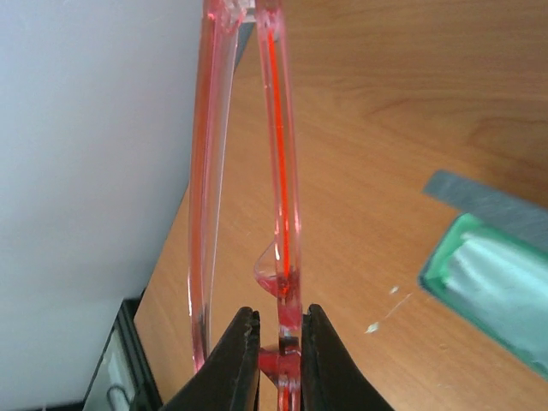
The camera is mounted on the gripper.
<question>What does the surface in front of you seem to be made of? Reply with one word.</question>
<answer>Wood</answer>
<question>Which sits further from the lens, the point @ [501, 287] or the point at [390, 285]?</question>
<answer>the point at [390, 285]</answer>
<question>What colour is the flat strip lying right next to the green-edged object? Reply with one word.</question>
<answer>Grey</answer>
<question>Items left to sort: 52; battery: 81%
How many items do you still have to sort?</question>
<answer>52 items</answer>
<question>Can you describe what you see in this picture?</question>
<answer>My black gripper is holding a see-through reddish-pink plastic item, with a green-edged object and a grey strip off to the right.</answer>
